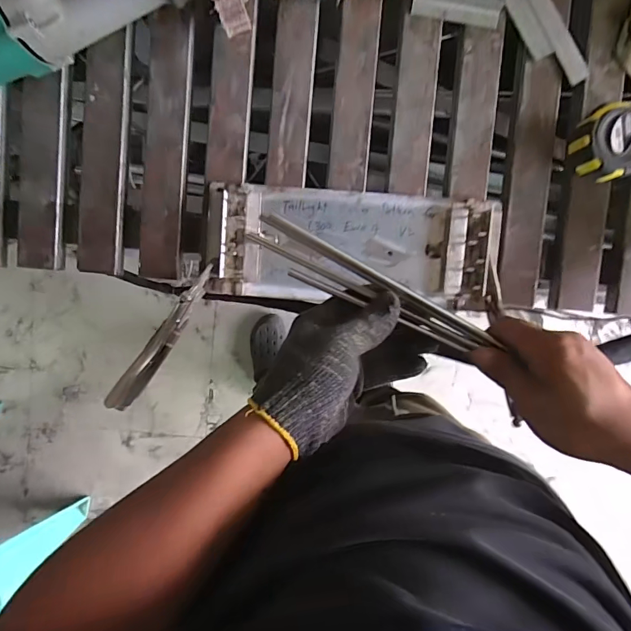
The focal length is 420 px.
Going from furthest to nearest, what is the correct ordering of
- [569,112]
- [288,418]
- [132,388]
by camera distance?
[569,112]
[132,388]
[288,418]

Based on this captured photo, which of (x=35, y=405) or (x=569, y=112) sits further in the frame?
(x=35, y=405)

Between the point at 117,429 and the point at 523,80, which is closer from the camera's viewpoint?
the point at 523,80

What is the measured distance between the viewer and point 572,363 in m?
0.311

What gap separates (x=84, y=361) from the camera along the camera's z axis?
139.4cm

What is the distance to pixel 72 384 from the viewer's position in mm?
1427

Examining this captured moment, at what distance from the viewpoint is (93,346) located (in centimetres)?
137.2

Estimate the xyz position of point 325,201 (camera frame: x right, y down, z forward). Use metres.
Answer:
(0.013, -0.141, 0.525)

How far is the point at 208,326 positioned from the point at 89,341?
0.384m

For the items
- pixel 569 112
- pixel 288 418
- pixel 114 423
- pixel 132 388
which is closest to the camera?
pixel 288 418

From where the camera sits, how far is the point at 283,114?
0.516m

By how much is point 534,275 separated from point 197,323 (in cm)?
109.0

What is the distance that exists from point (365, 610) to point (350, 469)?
10.5 centimetres

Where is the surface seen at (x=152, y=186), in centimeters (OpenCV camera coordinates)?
(-20.0, -15.8, 51.9)

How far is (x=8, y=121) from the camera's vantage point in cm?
51.8

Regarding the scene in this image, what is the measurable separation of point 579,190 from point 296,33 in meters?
0.393

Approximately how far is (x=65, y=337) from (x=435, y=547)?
144.5 centimetres

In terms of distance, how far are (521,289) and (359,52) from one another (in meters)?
0.356

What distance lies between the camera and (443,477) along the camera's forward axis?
30.7cm

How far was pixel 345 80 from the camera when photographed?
511 millimetres

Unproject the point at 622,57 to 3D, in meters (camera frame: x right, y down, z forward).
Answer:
(0.371, -0.312, 0.511)

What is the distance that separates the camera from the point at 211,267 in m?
0.518

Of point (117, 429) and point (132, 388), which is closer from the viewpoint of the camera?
point (132, 388)
